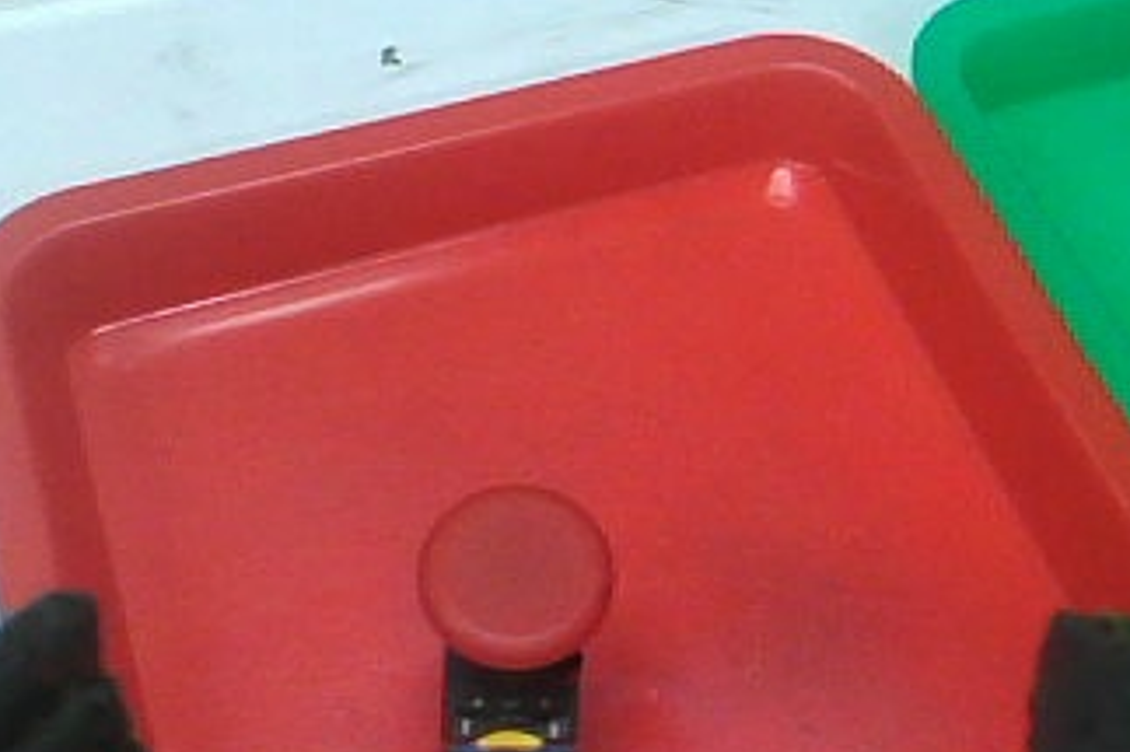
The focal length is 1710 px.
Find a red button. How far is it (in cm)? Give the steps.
Position in the image: (512, 575)
Endpoints: (421, 578), (610, 578)
Apparent size = 610 - 421 = 189 px
Actual size ≈ 3.6 cm
Distance = focal length · actual size / apparent size = 1710 · 3.6 / 189 = 32.6 cm
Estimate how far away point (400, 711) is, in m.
0.389
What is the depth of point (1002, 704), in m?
0.398
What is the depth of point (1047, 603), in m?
0.414
